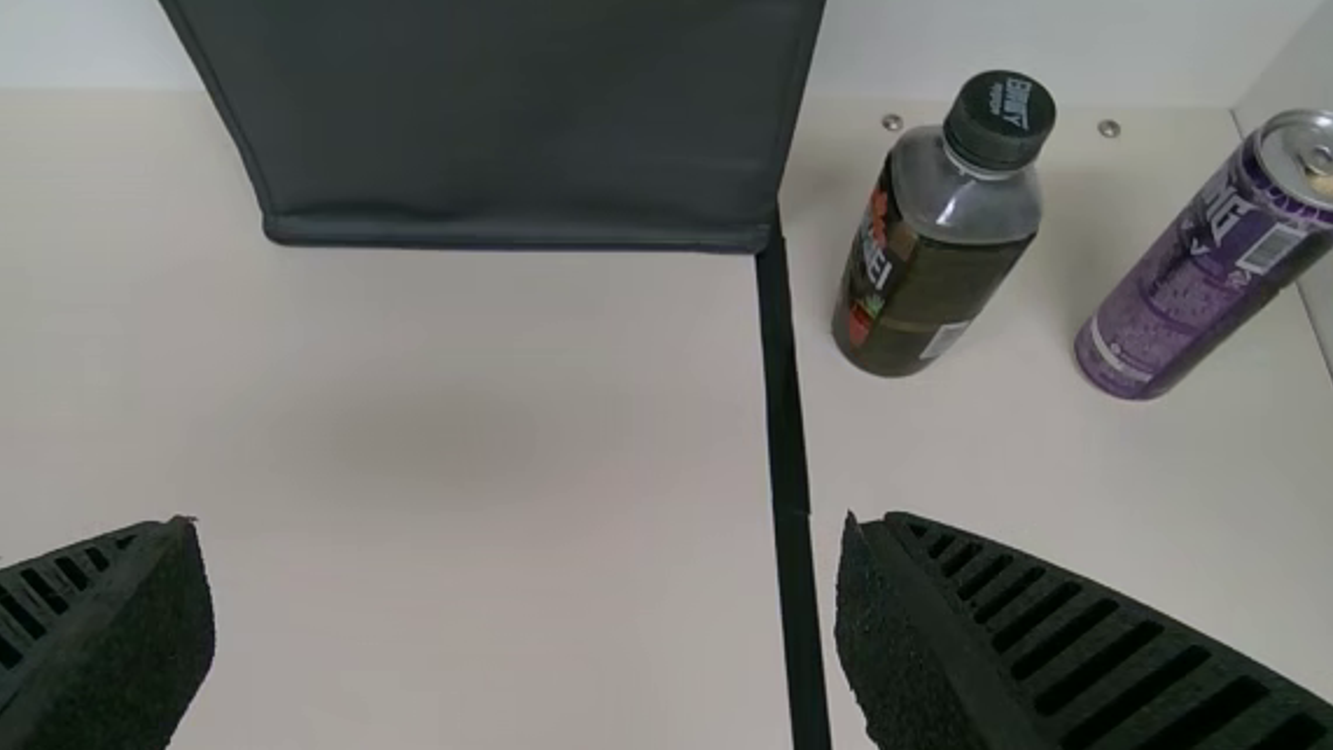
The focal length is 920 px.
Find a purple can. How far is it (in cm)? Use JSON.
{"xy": [1208, 262], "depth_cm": 41.6}
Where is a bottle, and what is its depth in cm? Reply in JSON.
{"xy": [939, 237], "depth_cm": 40.4}
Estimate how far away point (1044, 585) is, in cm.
9.1
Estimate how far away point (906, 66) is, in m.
0.588
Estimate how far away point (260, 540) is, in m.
0.463
